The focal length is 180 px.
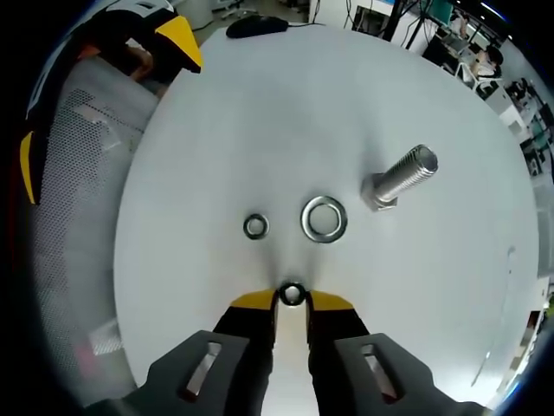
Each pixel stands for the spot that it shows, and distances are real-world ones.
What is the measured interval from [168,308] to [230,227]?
0.303 ft

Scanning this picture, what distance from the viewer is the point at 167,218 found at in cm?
13.4

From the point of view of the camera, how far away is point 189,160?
5.74 inches

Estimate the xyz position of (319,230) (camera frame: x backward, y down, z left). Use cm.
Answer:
(-13.0, 1.3, -2.6)

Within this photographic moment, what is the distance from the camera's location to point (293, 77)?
16.9cm

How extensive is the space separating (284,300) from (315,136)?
13.3cm

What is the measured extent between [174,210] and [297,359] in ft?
0.51

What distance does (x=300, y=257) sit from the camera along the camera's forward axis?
126 mm

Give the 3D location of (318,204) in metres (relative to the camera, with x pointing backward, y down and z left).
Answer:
(-0.134, -0.005, -0.026)

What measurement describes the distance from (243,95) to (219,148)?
0.228 feet

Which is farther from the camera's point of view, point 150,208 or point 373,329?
point 150,208

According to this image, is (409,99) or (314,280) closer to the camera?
(314,280)

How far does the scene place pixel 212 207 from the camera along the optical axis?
135 millimetres

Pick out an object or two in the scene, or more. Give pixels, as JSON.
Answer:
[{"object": "small ring", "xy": [293, 295]}]

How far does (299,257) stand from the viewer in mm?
126

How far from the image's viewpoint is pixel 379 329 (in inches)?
4.38

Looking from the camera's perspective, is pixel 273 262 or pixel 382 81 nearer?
pixel 273 262

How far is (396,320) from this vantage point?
112 mm
